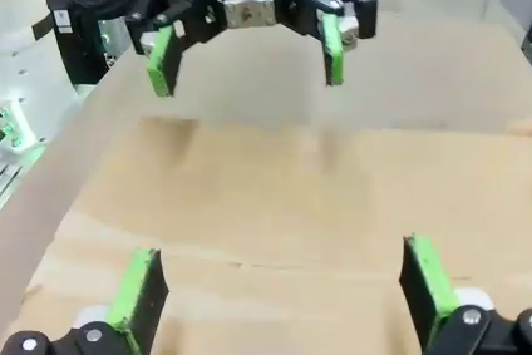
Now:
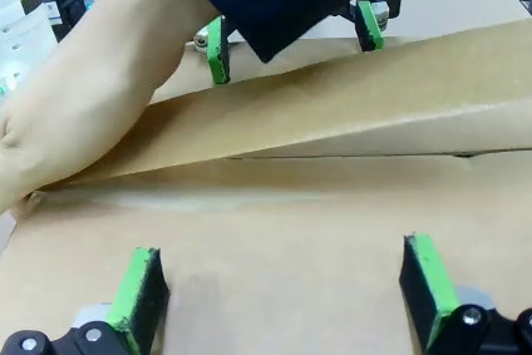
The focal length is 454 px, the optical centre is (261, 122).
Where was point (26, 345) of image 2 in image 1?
on the gripper
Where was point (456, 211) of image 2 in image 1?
hidden
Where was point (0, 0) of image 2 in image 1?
[10, 24]
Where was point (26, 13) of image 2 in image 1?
[36, 38]
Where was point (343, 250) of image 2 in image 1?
out of view
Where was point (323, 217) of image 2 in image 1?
[317, 335]
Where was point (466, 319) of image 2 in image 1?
on the gripper
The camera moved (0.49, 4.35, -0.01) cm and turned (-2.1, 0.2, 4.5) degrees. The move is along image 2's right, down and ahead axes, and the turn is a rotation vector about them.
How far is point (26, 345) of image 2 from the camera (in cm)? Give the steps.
Match in image 1: it moves with the camera, so can't triangulate
Depth by eye ≈ 9.8 cm
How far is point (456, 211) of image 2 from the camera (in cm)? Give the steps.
Match in image 1: hidden, so can't triangulate
Depth by eye ≈ 17.7 cm
